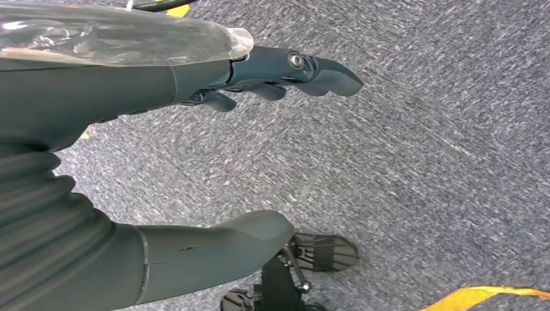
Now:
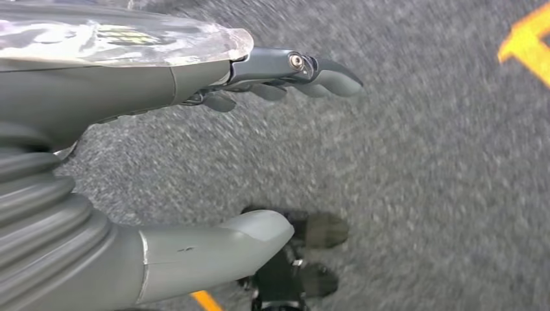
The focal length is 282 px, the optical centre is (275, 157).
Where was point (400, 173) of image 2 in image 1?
[412, 198]
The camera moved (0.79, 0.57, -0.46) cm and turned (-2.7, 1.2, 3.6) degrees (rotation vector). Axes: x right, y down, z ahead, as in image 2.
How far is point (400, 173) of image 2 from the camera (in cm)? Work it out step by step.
In image 1: (412, 198)
Lens distortion: small
With the camera's turn undone = (412, 198) rotated by (2.7, -1.2, -3.6) degrees = (406, 176)
Parallax in x = 406 - 400 = 6 px, too small to triangulate
Depth: about 47.4 cm
